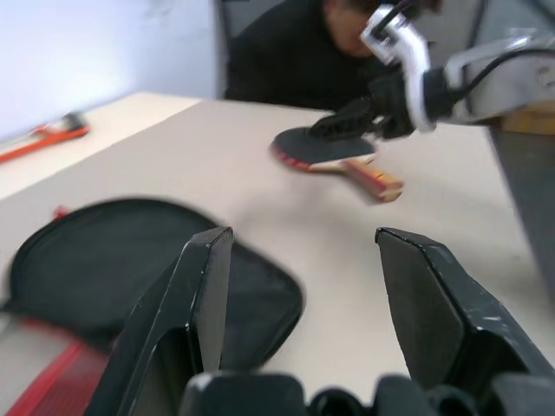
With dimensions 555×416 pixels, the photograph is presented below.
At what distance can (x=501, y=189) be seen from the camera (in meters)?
0.437

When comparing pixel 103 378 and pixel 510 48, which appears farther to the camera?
pixel 510 48

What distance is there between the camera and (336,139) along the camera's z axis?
372 millimetres

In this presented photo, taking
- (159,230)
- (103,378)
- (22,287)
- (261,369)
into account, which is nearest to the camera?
(103,378)

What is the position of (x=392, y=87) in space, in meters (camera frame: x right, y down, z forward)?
(0.105, -0.111, 0.311)

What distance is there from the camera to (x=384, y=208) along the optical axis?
0.400 metres

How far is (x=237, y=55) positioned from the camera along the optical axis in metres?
0.896

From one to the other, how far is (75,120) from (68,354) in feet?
1.813

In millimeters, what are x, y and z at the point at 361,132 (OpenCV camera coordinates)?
(85, -78, 348)

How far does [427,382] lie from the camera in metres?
0.071

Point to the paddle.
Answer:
(335, 146)

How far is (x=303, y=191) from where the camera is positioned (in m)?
0.436

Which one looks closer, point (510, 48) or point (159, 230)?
point (510, 48)

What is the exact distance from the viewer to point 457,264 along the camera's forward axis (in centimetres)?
7.4

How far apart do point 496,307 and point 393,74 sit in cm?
29.6

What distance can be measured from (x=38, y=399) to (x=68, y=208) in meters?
0.250

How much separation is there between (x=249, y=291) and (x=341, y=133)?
0.192 m

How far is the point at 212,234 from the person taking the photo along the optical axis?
0.089 metres
